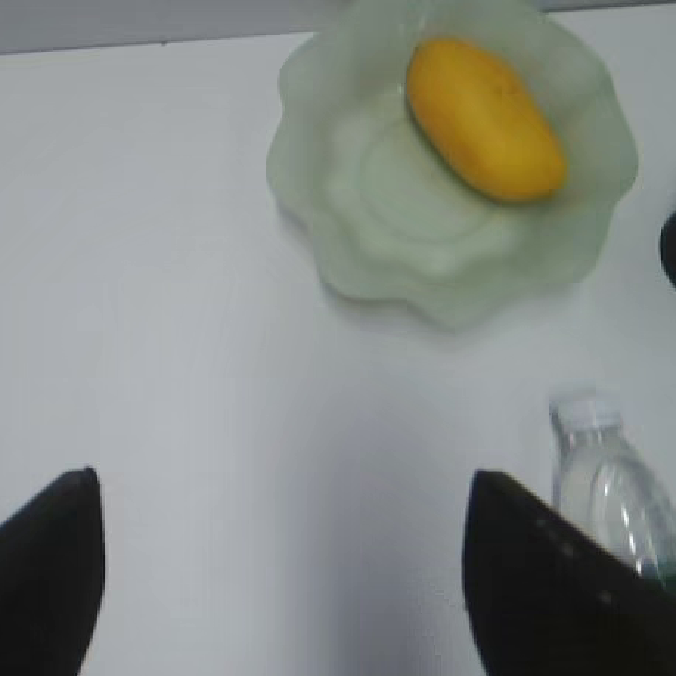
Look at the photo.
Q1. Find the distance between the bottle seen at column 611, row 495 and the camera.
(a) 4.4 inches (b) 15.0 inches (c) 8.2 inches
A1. b

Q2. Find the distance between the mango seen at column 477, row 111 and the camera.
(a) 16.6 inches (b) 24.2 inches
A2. a

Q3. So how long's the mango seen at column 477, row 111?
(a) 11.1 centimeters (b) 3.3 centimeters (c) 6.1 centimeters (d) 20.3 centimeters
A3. a

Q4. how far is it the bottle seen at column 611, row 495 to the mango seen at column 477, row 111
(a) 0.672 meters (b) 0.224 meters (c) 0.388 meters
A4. b

